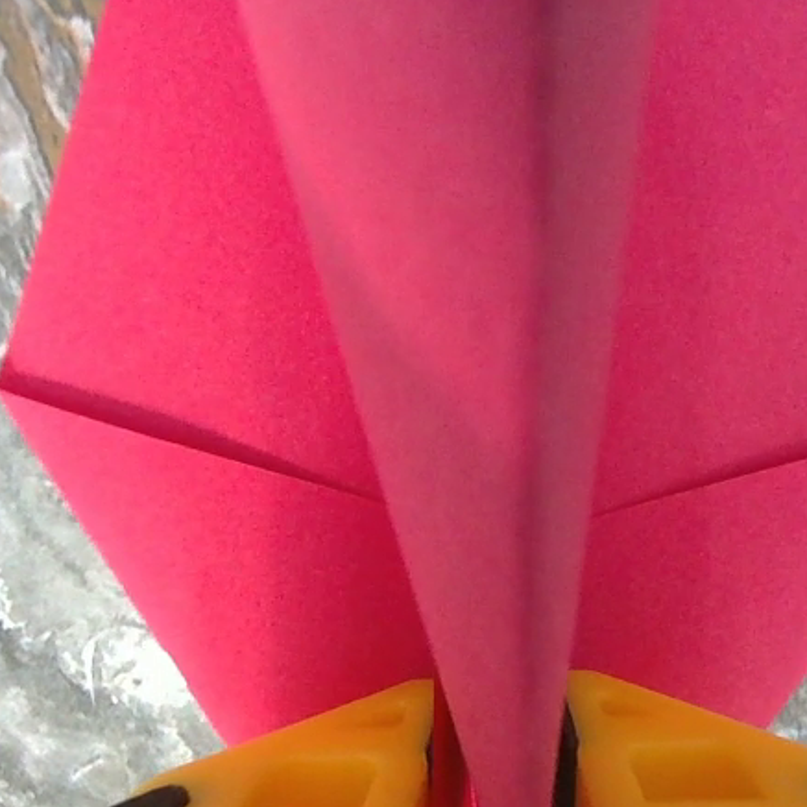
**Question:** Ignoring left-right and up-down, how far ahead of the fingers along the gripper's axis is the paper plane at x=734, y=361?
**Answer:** Approx. 0.006 m

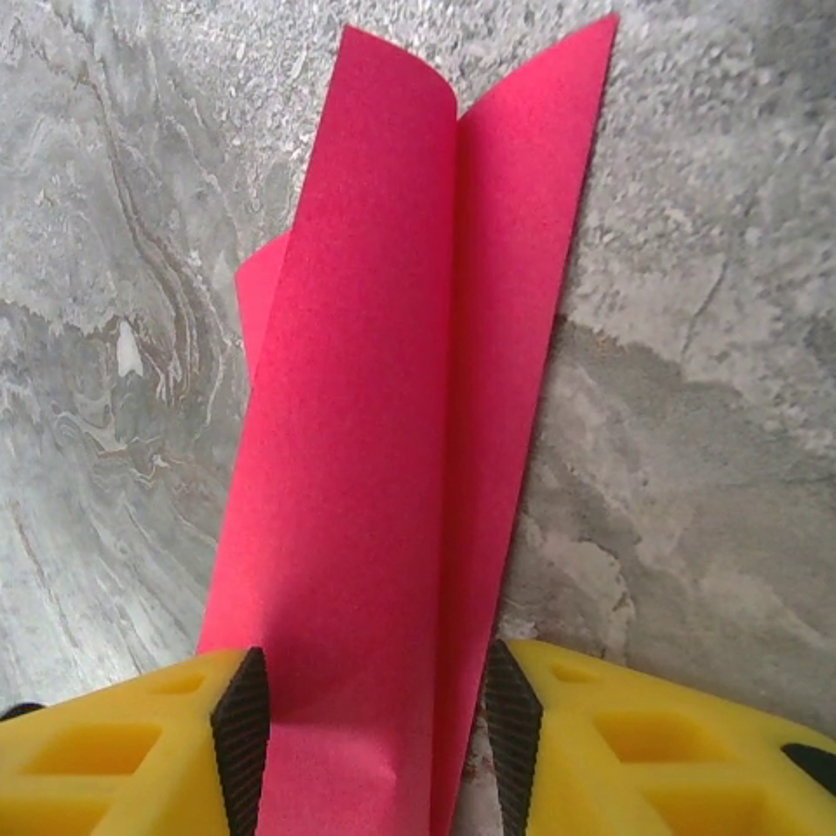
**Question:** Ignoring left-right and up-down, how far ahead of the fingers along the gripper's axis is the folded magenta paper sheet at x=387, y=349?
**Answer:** Approx. 0.016 m

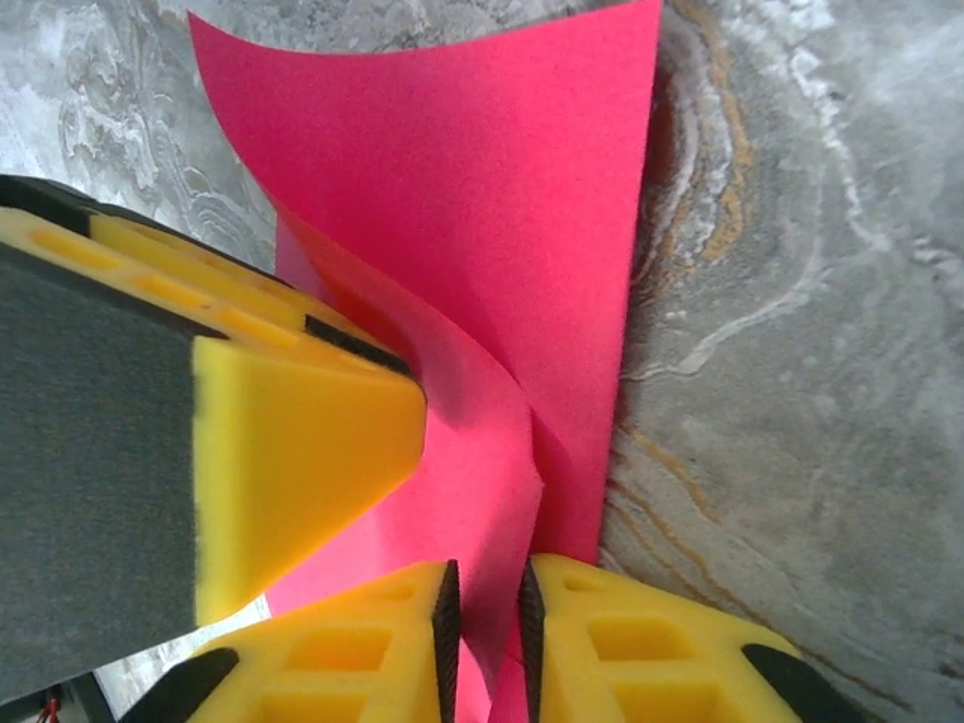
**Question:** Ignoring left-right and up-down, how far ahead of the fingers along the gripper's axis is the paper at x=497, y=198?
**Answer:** Approx. 0.019 m

